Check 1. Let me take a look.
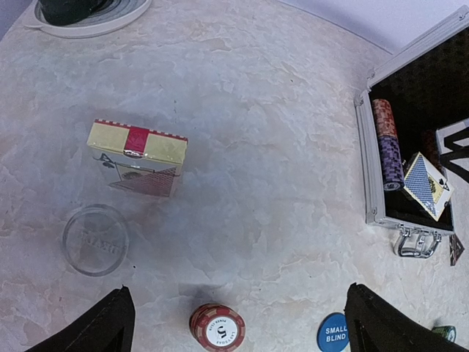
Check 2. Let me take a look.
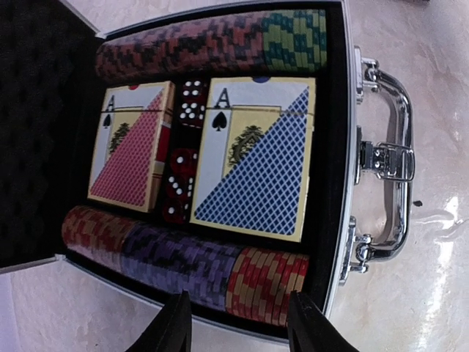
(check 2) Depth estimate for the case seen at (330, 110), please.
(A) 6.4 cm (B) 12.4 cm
B
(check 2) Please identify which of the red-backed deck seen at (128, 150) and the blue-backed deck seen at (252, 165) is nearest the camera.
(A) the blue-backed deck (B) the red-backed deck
A
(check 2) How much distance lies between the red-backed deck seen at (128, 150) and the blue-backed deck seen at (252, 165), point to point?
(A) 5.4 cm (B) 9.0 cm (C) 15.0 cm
B
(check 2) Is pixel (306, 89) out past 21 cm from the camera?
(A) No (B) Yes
A
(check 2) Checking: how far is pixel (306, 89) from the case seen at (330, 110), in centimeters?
2.0 cm
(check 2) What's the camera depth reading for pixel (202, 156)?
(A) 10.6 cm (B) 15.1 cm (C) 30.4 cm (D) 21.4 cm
B
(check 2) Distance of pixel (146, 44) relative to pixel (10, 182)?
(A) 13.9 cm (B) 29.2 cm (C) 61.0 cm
A
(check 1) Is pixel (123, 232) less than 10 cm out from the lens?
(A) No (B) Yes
A
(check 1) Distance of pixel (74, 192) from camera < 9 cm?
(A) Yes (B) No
B
